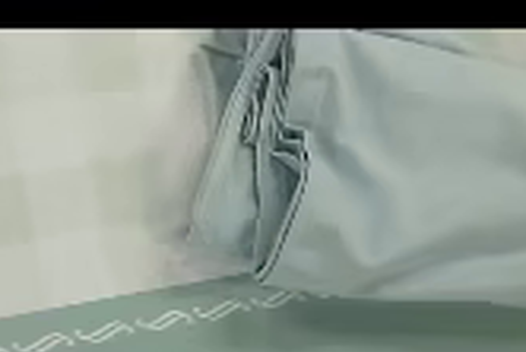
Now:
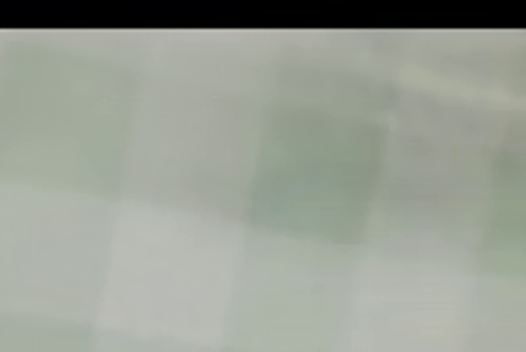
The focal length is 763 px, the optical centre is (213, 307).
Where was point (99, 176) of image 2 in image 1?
out of view
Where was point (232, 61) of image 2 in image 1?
out of view
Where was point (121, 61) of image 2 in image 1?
out of view
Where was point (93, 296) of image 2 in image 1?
out of view
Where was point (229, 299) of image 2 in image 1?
out of view
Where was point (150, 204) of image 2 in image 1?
out of view
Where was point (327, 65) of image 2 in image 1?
out of view
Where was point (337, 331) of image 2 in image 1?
out of view
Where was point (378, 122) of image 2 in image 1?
out of view
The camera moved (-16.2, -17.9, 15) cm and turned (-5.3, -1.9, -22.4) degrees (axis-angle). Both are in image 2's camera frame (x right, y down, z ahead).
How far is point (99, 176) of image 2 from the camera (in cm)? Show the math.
Same point in image 1: out of view, so can't triangulate
Depth by eye ≈ 22.8 cm
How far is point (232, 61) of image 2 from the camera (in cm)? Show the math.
Same point in image 1: out of view, so can't triangulate
Depth by eye ≈ 23.1 cm
